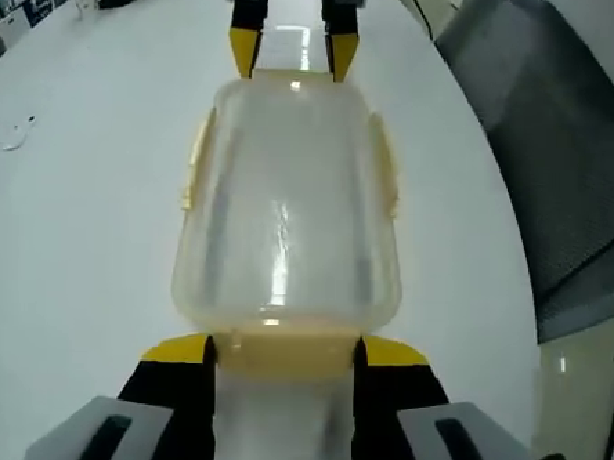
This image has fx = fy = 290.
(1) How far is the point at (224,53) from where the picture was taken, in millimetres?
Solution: Approximately 307mm
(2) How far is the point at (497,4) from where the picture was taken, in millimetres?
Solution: Approximately 249mm
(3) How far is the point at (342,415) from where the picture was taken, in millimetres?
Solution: Approximately 154mm
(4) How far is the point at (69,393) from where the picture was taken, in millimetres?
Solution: Approximately 136mm
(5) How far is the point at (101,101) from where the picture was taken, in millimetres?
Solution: Approximately 263mm
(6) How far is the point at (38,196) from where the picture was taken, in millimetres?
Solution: Approximately 202mm
